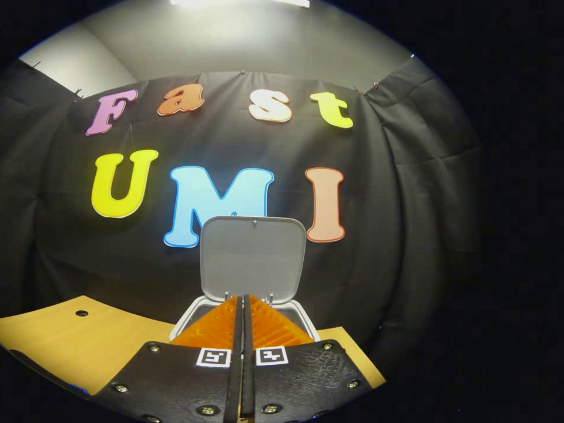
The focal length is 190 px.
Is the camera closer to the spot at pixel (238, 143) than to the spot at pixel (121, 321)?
no
